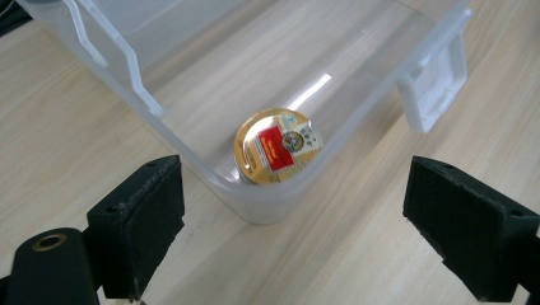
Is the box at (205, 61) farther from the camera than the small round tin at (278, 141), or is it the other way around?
I think the box.
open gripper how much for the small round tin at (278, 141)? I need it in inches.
Just about 2.7 in.
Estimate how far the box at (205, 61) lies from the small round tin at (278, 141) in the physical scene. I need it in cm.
It's about 13.3 cm.
